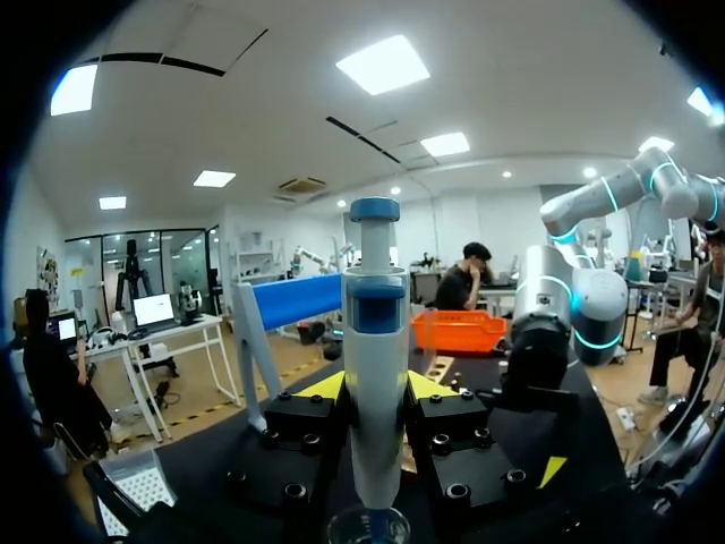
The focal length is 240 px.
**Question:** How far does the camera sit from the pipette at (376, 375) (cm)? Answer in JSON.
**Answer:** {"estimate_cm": 8.7}

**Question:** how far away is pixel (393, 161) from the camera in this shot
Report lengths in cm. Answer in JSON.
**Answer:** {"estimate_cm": 347.4}

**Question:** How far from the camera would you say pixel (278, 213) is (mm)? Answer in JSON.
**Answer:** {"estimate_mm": 5071}

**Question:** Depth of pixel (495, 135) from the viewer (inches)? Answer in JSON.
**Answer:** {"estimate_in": 97.8}

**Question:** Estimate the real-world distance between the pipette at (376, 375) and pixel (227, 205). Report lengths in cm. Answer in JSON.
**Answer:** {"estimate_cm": 523.5}

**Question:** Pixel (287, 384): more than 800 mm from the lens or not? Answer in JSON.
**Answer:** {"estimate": true}

